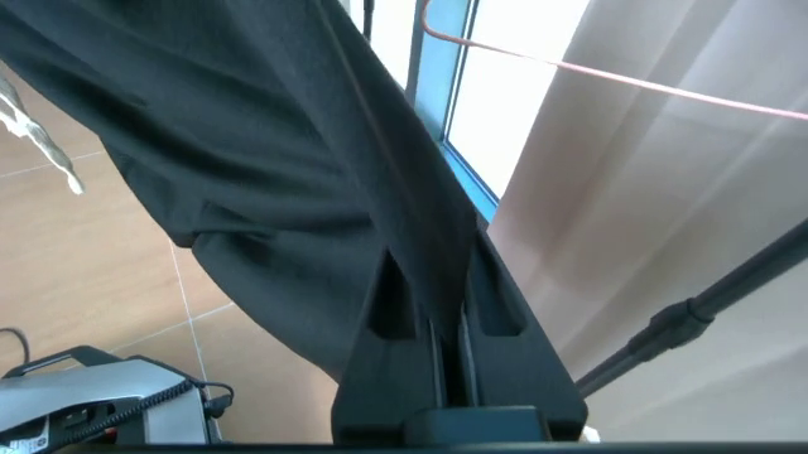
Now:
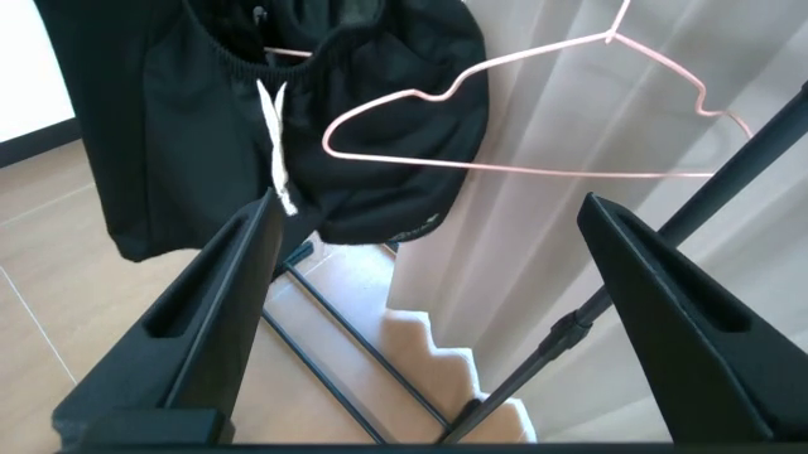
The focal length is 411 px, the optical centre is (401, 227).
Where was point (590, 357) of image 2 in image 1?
[697, 399]
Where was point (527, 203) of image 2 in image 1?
[655, 189]
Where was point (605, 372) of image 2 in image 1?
[715, 421]
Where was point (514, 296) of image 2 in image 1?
[615, 305]
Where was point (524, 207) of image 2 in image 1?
[650, 194]
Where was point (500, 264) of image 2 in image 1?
[606, 262]
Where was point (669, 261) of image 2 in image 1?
on the gripper
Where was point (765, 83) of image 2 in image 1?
out of view
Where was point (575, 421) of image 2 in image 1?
out of view
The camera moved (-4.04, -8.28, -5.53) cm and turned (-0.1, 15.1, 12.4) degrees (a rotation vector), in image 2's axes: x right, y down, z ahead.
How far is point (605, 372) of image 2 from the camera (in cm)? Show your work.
Match in image 1: (715, 421)
Lens distortion: small
Without the rotation = (715, 421) rotated by (0.1, -15.1, -12.4) degrees = (597, 341)
Parallax in y = 341 - 372 = -31 px
Pixels from centre = 341 - 227 = 114 px
Depth = (focal length * move down - pixels from centre * move ahead) / parallax = (411 * (-8.28) - 114 * (-5.53)) / (-31) = (-3403.08 - (-630.42)) / (-31) = -2772.66 / (-31) = 89.4 cm
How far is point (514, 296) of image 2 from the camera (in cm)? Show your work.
Match in image 1: (615, 305)
Lens distortion: small
Without the rotation = (615, 305) rotated by (0.1, -15.1, -12.4) degrees = (502, 265)
Parallax in y = 265 - 296 = -31 px
Pixels from centre = 265 - 227 = 38 px
Depth = (focal length * move down - pixels from centre * move ahead) / parallax = (411 * (-8.28) - 38 * (-5.53)) / (-31) = (-3403.08 - (-210.14)) / (-31) = -3192.94 / (-31) = 103.0 cm
